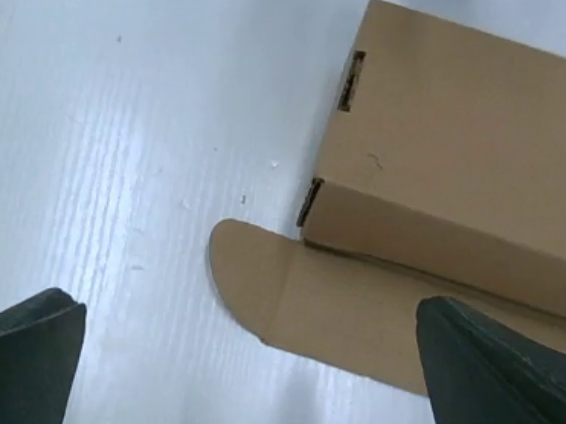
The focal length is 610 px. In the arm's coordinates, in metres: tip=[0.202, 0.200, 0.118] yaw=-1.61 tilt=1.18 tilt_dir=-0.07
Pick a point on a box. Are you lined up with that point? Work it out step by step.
Box: at (507, 177)
Where the gripper would land if lowered vertically: (236, 355)
Error right in the image ≈ 0.104 m
Error up in the image ≈ 0.063 m
Image right, in the arm's axes = (cos(yaw), sin(yaw)) = (cos(-1.61), sin(-1.61)) = (-0.039, -0.999)
Image up, in the arm's axes = (-sin(yaw), cos(yaw)) = (0.999, -0.039)
Move = error right * image right + error up * image up = 0.104 * (-0.039, -0.999) + 0.063 * (0.999, -0.039) = (0.059, -0.106) m
Target = tip + move = (0.202, 0.200) + (0.059, -0.106) = (0.261, 0.094) m
Distance to move = sqrt(0.059^2 + (-0.106)^2) = 0.121 m
Lined up (within 0.02 m)? 0.121 >= 0.02, so no
